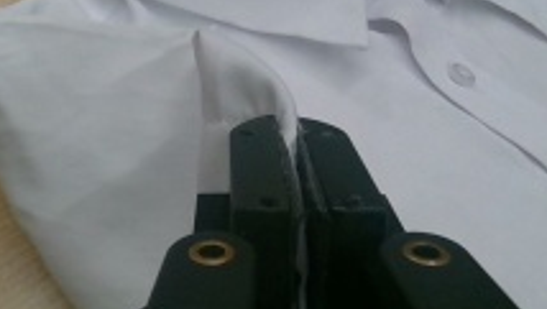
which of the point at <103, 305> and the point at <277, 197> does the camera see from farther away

the point at <103, 305>

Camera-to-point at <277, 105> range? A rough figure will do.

5 inches

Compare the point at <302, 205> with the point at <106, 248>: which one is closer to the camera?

the point at <302, 205>

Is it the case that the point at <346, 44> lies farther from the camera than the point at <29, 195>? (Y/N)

Y

